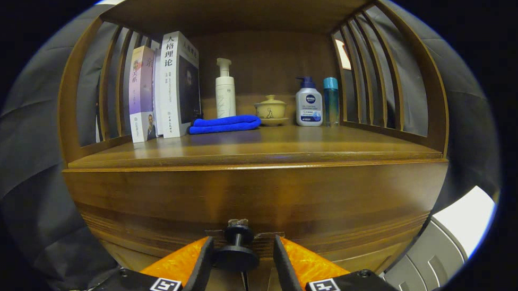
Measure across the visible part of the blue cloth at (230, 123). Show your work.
Physical span ≈ 13.2 cm
Opposite edges: (190, 127), (261, 121)
Span in pixels = sqrt((261 - 190)^2 + (127 - 121)^2) = 71 px
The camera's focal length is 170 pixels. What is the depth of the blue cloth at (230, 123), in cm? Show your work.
Distance from the camera = focal length * physical span / span in pixels = 170 * 13.2 / 71 = 31.6 cm
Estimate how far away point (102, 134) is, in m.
0.235
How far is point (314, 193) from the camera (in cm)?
13.6
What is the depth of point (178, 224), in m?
0.156
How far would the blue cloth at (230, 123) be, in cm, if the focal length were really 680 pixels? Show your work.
Distance from the camera = focal length * physical span / span in pixels = 680 * 13.2 / 71 = 126.4 cm
